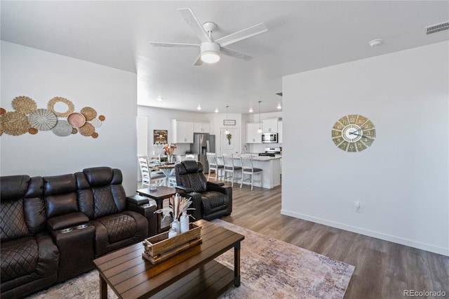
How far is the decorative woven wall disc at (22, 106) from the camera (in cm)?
287.9
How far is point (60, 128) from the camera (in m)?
3.213
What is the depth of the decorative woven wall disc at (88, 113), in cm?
345.9
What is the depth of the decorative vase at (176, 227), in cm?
197.2
